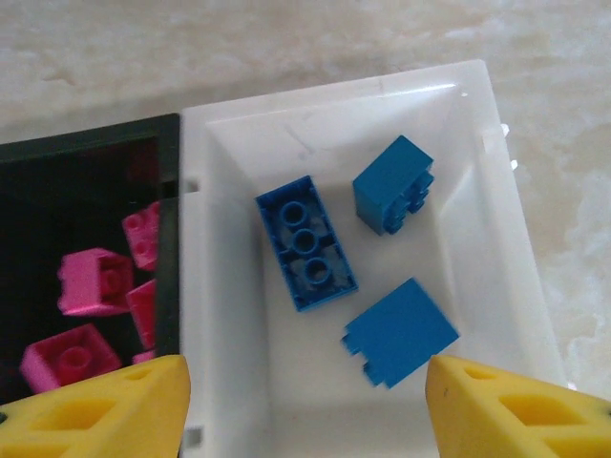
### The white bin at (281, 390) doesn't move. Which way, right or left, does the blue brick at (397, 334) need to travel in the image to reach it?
left

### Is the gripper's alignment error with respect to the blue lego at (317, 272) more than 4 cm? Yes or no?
No

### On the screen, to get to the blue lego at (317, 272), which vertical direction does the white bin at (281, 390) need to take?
up

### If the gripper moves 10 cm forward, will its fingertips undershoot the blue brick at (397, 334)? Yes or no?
No

